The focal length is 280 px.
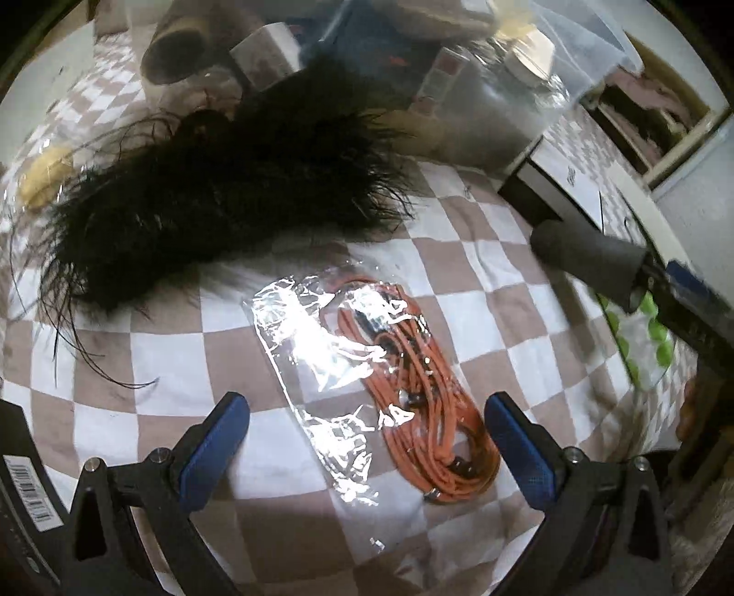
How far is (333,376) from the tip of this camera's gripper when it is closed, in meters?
0.016

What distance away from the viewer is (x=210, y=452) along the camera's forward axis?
0.250ft

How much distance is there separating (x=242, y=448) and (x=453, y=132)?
26.3 cm

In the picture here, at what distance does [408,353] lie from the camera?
13.9cm

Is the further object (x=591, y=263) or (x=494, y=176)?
(x=494, y=176)

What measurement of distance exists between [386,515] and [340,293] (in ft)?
0.394

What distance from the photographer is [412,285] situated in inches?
6.65

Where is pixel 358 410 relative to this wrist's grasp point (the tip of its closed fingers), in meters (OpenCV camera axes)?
(-0.002, 0.012, 0.001)

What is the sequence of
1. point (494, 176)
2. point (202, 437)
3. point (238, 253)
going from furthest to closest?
point (494, 176), point (238, 253), point (202, 437)

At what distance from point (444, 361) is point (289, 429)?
8.5 centimetres

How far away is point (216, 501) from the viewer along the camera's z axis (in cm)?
9.7

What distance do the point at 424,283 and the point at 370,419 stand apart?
0.290ft

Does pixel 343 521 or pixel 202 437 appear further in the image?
pixel 343 521

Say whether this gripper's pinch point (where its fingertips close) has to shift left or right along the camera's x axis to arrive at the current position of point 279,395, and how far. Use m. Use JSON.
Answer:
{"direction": "left", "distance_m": 0.040}

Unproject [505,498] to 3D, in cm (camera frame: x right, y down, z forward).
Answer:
(8.5, 11.1, 12.7)

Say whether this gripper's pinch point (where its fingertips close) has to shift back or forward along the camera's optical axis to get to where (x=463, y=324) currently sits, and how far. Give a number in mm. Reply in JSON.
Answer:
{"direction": "forward", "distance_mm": 38}

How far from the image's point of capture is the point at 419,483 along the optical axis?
4.73 inches

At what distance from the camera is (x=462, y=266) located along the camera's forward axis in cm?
18.6

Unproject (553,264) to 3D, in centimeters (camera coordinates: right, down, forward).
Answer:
(16.4, -4.2, 20.1)

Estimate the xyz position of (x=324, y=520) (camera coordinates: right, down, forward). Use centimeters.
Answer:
(-1.9, 9.8, 10.7)

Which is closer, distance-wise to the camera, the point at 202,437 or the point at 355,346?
the point at 202,437

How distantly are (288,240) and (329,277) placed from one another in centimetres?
3.3

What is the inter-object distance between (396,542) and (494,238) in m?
0.222

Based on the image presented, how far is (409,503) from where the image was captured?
11.9 centimetres

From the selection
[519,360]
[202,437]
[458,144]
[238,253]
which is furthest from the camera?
[458,144]

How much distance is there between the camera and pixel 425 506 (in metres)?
0.119

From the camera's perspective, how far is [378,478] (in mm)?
121
